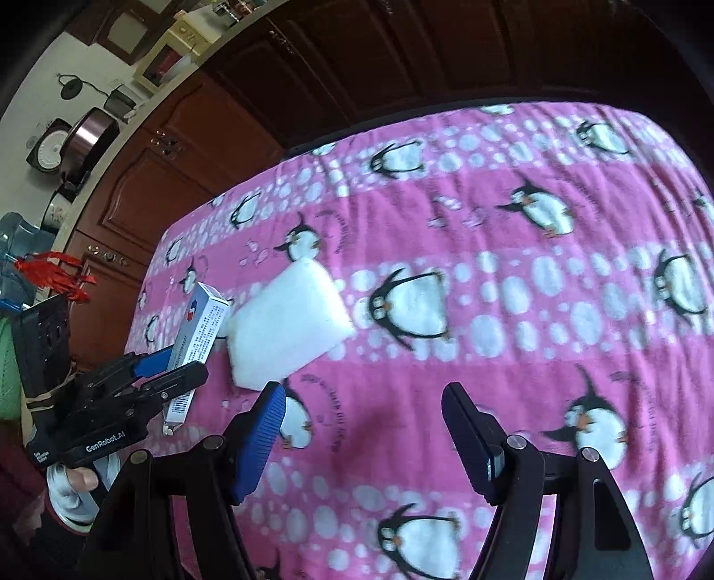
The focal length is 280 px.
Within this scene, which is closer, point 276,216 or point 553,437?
point 553,437

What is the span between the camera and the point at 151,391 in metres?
0.141

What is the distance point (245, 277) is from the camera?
0.833 ft

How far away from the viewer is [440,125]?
0.668ft

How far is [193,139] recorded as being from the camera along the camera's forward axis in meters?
0.745

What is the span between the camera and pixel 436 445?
13.5 cm

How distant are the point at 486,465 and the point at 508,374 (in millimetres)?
76

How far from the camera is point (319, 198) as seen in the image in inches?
9.36

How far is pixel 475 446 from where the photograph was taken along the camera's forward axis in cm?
7.7

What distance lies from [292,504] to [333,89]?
1.259m

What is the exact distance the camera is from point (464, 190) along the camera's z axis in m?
0.173

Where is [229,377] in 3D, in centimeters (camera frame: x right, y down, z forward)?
(-11.7, 5.4, 22.3)

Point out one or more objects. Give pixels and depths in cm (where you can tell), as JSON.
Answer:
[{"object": "box", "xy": [201, 326], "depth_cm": 17.4}, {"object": "blue water bottle", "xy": [18, 250]}]

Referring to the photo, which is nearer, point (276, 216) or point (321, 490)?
point (321, 490)

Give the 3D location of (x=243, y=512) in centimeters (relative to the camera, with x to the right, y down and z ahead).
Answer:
(-9.4, 15.8, 16.8)

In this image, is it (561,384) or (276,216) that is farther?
(276,216)

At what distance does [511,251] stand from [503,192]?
4.9 centimetres

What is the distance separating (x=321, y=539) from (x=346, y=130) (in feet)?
4.423
